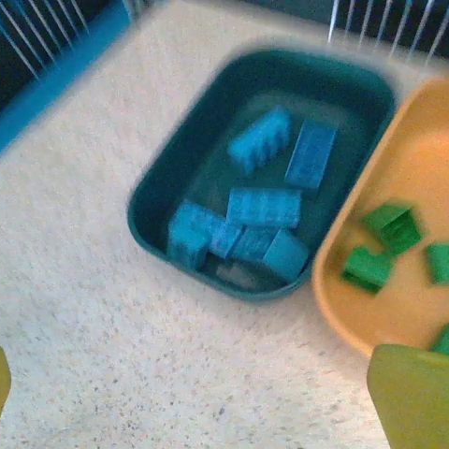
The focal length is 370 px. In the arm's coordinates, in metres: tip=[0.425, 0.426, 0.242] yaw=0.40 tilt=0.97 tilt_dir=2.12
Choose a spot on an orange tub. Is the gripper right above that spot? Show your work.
Orange tub: pixel (433, 140)
Where the gripper would land: (248, 405)
Gap right in the image ≈ 0.188 m
Gap up in the image ≈ 0.213 m
Image right, in the arm's axes = (cos(yaw), sin(yaw)) = (cos(0.40), sin(0.40)) = (0.921, 0.389)
Image up, in the arm's axes = (-sin(yaw), cos(yaw)) = (-0.389, 0.921)
Move = gap right * image right + gap up * image up = 0.188 * (0.921, 0.389) + 0.213 * (-0.389, 0.921) = (0.090, 0.269) m
New position = tip + move = (0.425, 0.426) + (0.090, 0.269) = (0.515, 0.695) m
Distance to move = sqrt(0.090^2 + 0.269^2) = 0.284 m
Lined up (within 0.02 m)? 0.284 >= 0.02, so no
